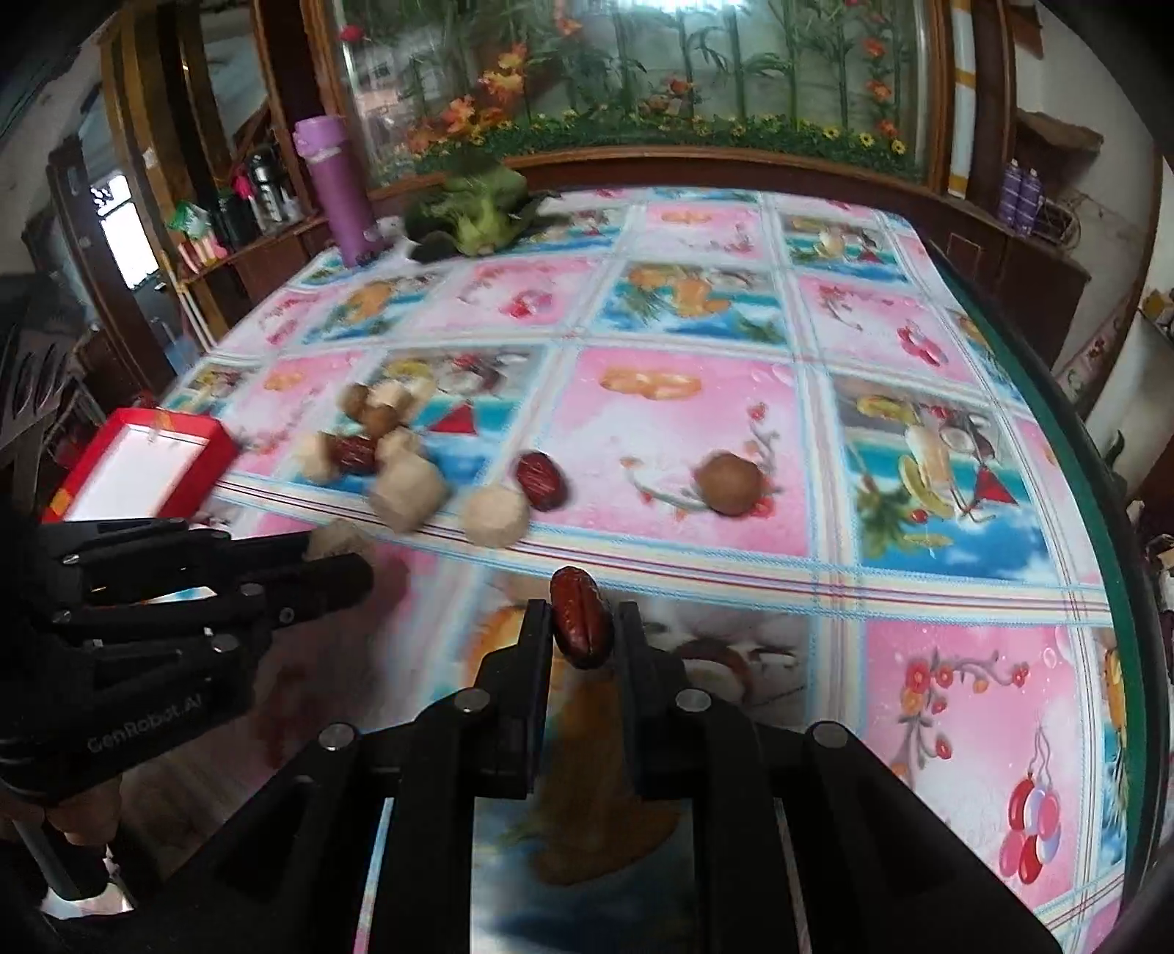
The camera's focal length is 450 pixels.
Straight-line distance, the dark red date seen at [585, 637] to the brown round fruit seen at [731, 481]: 8 centimetres.
